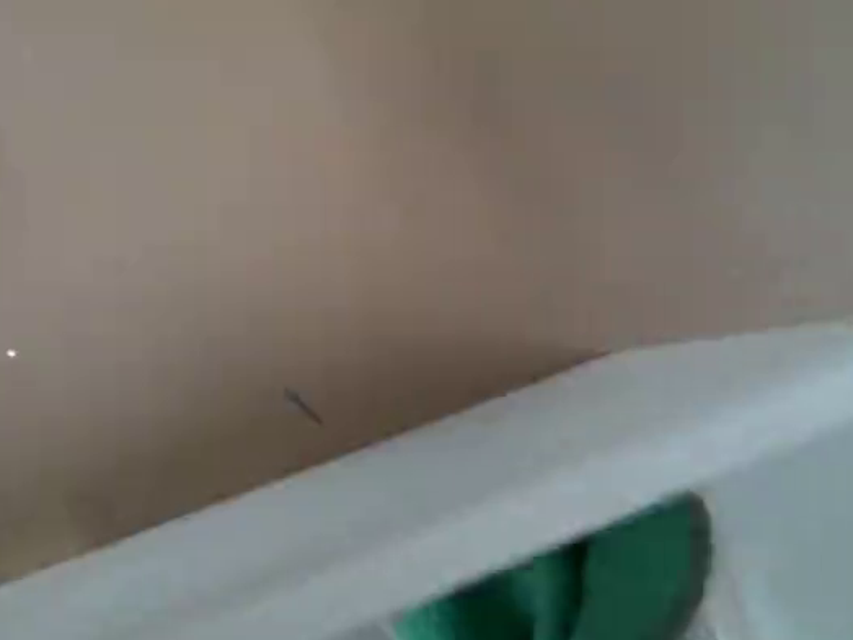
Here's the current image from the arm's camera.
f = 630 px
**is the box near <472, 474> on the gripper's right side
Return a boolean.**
True

